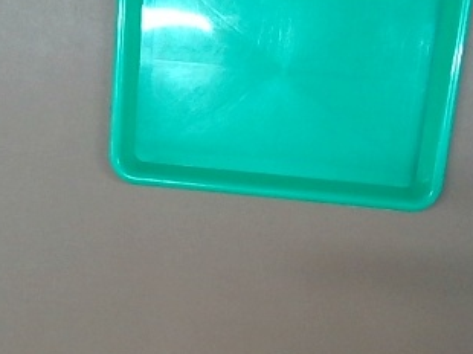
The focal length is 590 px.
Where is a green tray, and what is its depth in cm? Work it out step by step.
Position in the image: (289, 61)
Edges: (116, 50), (456, 81)
Apparent span = sqrt((456 - 116)^2 + (81 - 50)^2) = 341 px
Actual span: about 33.5 cm
Depth = focal length * actual span / apparent span = 590 * 33.5 / 341 = 58.0 cm
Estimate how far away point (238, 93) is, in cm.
60.7
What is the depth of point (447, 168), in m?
0.616
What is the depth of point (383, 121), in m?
0.607
